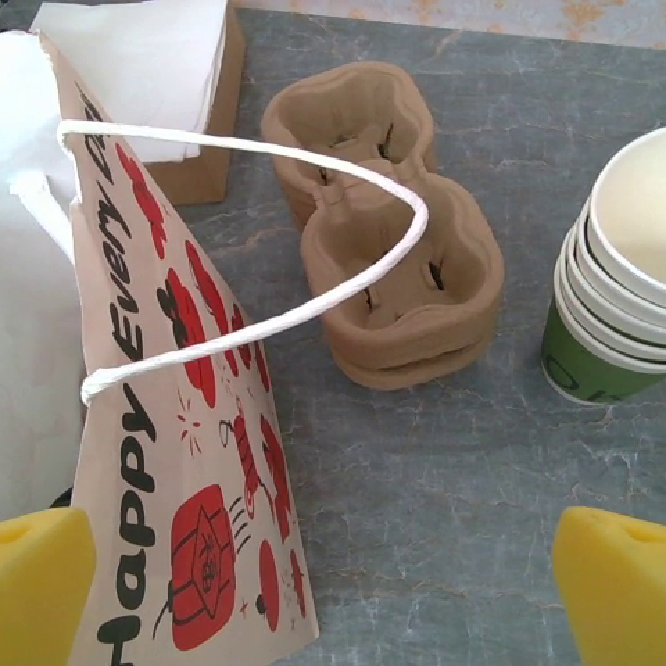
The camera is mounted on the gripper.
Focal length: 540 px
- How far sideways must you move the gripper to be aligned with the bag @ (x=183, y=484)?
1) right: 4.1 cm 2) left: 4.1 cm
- 2)
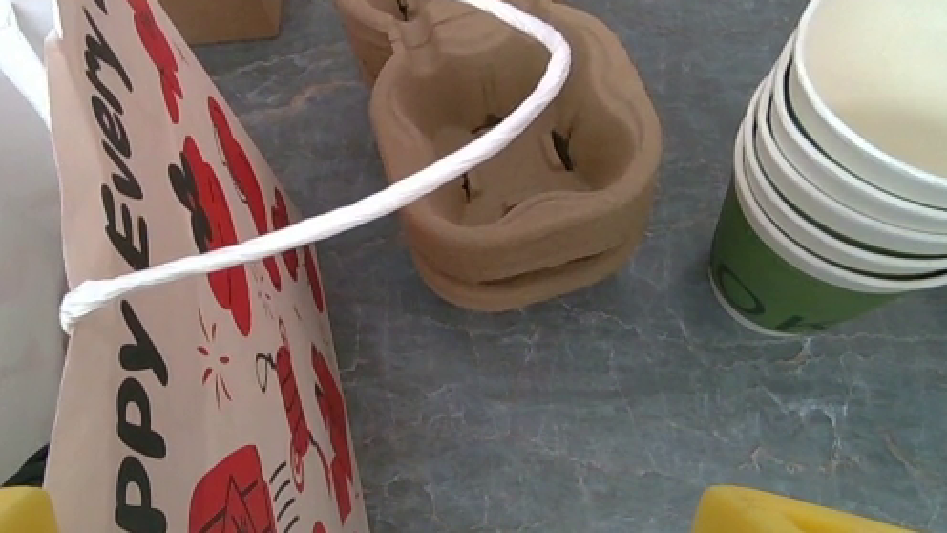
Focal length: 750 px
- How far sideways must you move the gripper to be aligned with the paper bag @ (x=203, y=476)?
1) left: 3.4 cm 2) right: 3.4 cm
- 1)
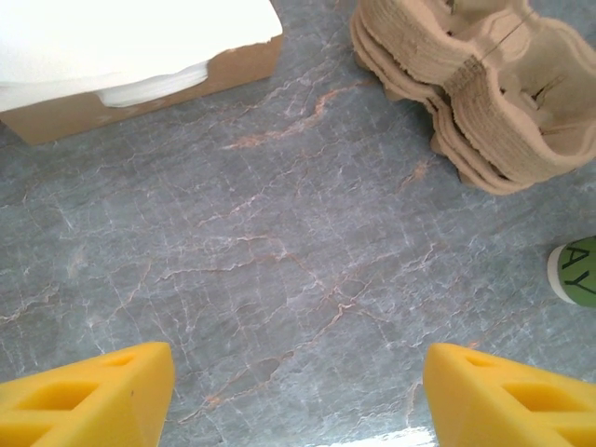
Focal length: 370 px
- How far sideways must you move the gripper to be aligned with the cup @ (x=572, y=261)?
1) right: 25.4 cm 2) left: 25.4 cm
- 1)
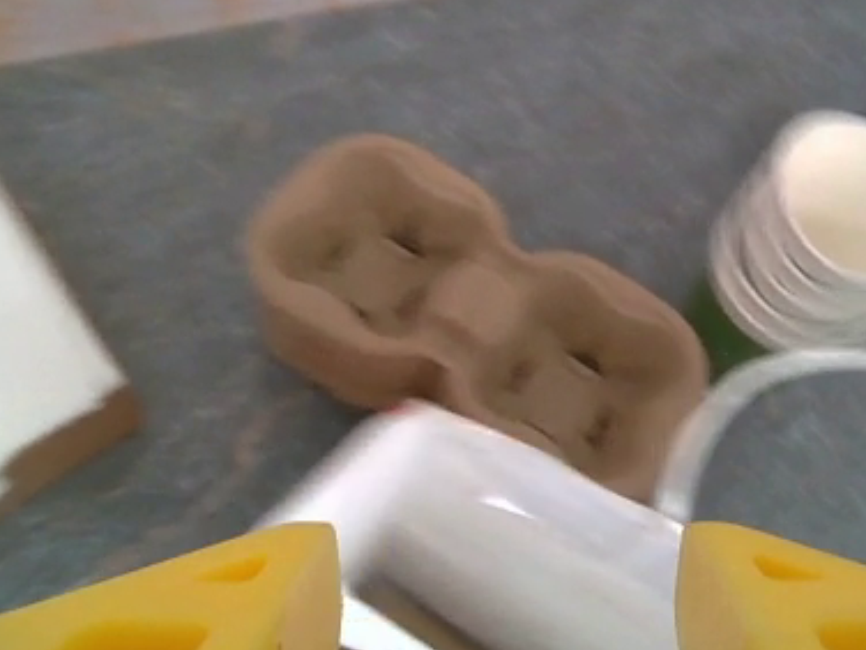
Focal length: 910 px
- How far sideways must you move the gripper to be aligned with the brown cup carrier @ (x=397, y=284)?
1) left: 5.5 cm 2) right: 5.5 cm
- 1)
